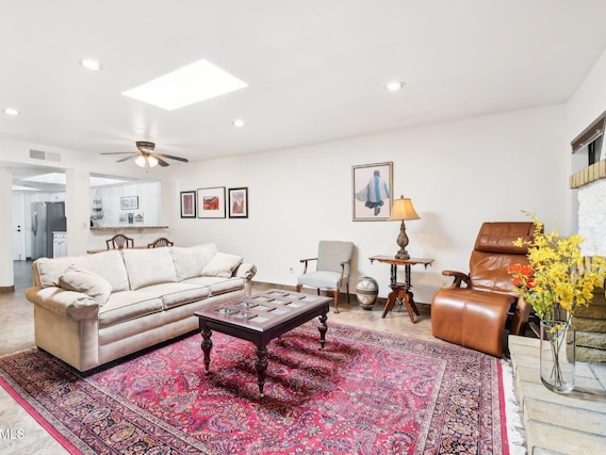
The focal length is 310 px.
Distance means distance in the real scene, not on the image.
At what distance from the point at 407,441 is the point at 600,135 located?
2.92 meters

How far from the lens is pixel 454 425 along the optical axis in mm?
1830

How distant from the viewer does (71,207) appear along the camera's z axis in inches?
201

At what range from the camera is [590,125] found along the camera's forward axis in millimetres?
2718

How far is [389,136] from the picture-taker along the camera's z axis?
4.35 m

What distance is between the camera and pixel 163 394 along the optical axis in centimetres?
207

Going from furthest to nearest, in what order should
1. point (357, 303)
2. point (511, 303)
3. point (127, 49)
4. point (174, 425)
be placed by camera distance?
point (357, 303)
point (511, 303)
point (127, 49)
point (174, 425)

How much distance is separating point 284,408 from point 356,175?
3.40 metres

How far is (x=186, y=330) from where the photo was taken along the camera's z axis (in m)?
3.06

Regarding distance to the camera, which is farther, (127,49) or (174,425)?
(127,49)

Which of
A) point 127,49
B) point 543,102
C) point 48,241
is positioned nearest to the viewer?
point 127,49

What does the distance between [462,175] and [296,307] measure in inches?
108

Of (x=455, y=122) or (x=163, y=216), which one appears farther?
(x=163, y=216)

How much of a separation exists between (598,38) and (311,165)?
338 cm

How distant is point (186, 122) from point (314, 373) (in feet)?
10.7

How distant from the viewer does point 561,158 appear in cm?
348

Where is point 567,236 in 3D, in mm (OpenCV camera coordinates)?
(2856, 91, 3481)

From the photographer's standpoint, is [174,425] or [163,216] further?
[163,216]

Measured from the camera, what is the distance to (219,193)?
6.06 m

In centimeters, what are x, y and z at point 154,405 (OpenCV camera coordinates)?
(-97, 115, 195)

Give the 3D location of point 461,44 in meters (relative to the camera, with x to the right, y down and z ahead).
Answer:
(1.12, -1.30, 2.24)

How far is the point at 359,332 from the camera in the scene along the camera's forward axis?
3297 millimetres

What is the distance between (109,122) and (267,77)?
2344 mm
